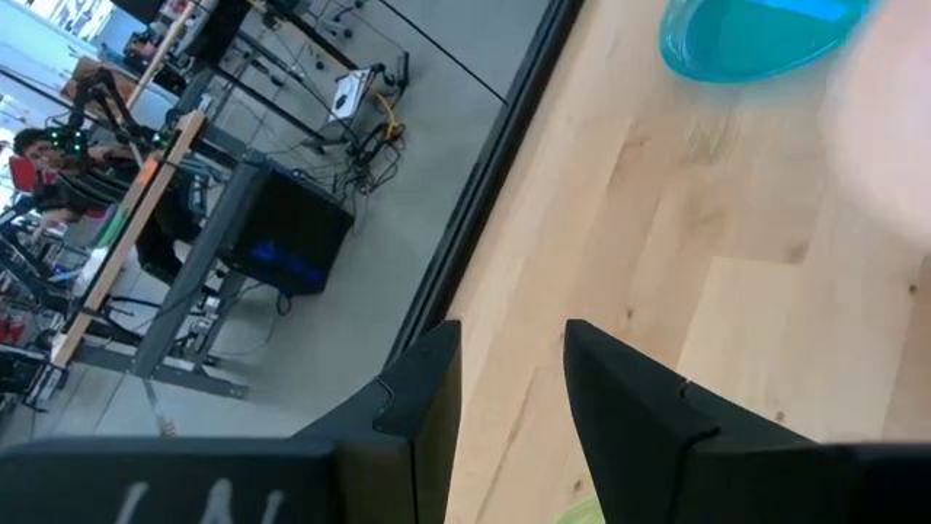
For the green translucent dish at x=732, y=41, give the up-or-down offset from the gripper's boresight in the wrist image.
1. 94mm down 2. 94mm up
2. 94mm up
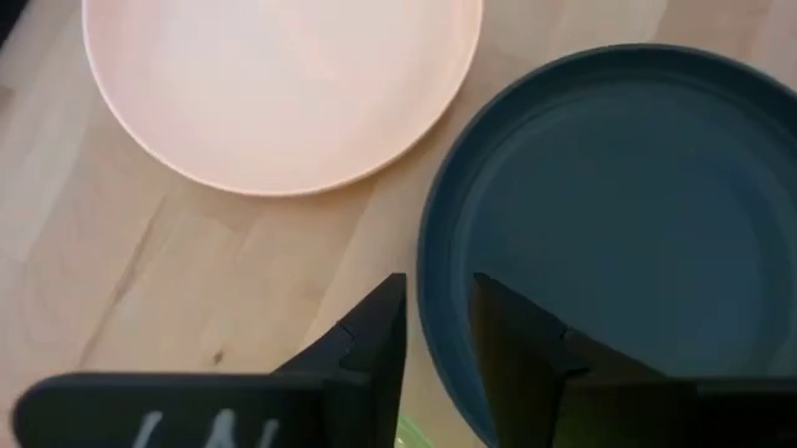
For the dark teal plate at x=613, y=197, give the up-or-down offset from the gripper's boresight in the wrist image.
5mm up.
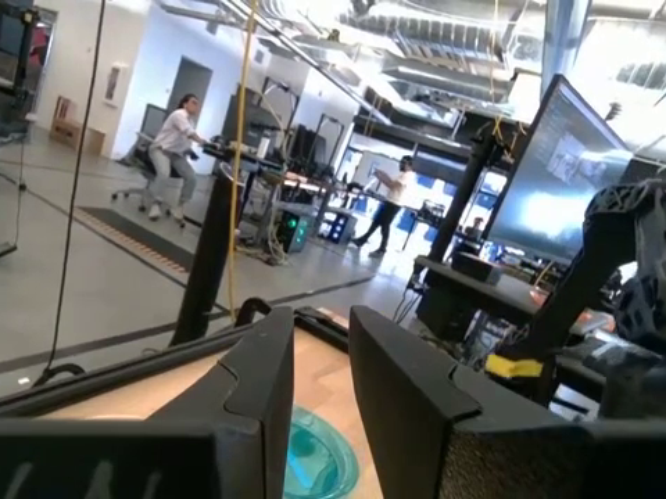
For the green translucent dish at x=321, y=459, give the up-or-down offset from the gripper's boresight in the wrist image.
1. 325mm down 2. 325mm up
1. 325mm down
